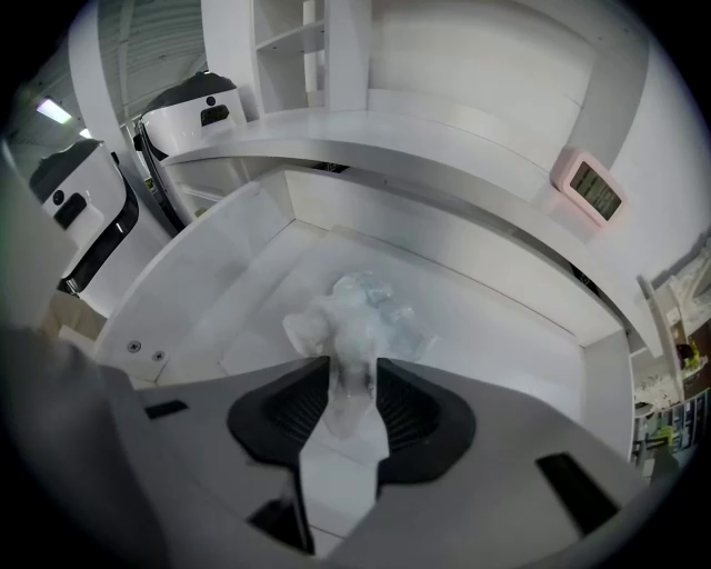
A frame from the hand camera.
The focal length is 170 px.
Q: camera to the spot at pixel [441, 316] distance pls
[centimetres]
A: 15 cm.
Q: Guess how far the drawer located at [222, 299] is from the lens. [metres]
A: 0.16 m.
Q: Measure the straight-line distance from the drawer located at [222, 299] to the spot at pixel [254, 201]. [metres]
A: 0.12 m.
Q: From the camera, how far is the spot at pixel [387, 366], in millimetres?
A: 86 mm.
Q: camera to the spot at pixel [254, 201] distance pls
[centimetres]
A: 17 cm.
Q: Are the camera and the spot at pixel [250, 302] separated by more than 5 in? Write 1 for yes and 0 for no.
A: 1
